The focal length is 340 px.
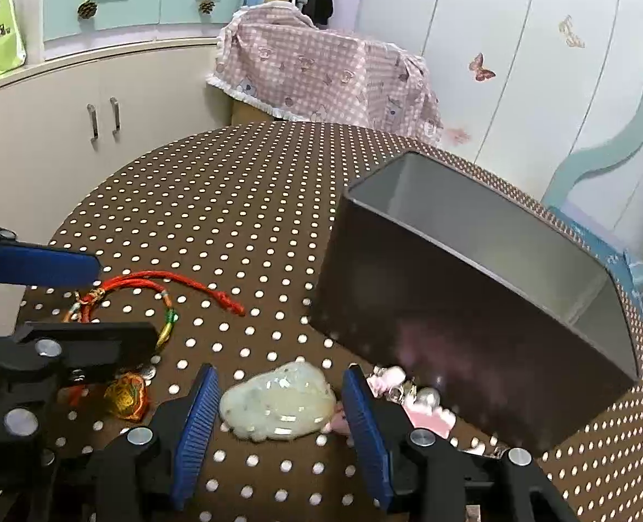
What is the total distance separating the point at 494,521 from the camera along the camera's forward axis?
53 millimetres

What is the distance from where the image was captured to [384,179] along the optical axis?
0.162 m

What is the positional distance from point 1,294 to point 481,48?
6.332 feet

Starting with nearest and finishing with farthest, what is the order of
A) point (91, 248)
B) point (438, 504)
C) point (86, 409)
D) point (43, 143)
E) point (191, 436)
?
point (438, 504)
point (191, 436)
point (86, 409)
point (91, 248)
point (43, 143)

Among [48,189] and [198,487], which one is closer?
[198,487]

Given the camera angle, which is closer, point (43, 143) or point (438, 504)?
point (438, 504)

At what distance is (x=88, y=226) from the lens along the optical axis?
177mm

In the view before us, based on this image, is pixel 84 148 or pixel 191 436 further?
pixel 84 148

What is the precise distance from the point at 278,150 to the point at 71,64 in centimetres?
66.8

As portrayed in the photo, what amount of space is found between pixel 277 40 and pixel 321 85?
0.209 m

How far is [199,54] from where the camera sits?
858mm

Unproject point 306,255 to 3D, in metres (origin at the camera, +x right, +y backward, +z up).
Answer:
(-0.008, -0.199, 0.003)

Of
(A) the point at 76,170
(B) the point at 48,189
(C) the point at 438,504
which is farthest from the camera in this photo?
(A) the point at 76,170

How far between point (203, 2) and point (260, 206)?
105.9 centimetres

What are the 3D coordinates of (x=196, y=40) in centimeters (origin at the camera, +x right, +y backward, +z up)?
(-34.8, -81.8, 67.8)

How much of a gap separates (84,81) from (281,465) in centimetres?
88.4

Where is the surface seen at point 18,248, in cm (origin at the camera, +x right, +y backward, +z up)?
(-11.7, -9.4, 0.8)

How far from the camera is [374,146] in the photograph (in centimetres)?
39.0

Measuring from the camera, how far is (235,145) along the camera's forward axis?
1.026ft

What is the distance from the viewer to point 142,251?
0.171 m

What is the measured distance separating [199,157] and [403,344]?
0.238 metres

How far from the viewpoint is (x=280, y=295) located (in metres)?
0.170

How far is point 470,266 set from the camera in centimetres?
10.4
